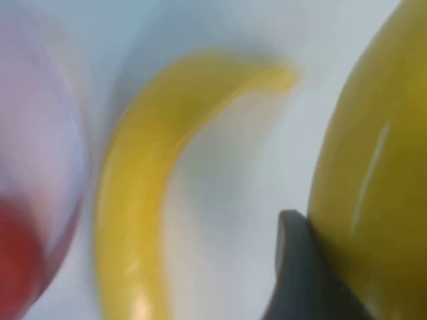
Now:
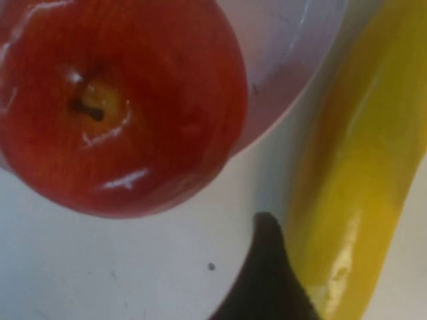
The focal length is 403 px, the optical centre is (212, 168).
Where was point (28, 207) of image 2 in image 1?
out of view
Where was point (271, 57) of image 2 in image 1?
[74, 189]
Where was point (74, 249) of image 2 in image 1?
out of view
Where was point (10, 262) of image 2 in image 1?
out of view
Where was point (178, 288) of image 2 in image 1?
out of view
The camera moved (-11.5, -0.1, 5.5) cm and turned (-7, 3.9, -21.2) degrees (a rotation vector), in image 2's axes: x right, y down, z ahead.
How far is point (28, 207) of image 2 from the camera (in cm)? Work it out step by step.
In image 1: out of view, so can't triangulate
Depth ≈ 20.1 cm
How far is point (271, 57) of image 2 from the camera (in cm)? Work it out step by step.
In image 1: (74, 189)
Lens distortion: small
Without the rotation = (74, 189) rotated by (7, -3.9, 21.2) degrees = (53, 82)
Parallax in x = 53 - 271 = -218 px
Pixels from centre = 53 - 212 = -159 px
Depth = (focal length × move right - pixels from centre × move ahead) / parallax = (403 × (-11.5) - (-159) × 5.5) / (-218) = (-4634.5 - (-874.5)) / (-218) = -3760 / (-218) = 17.2 cm
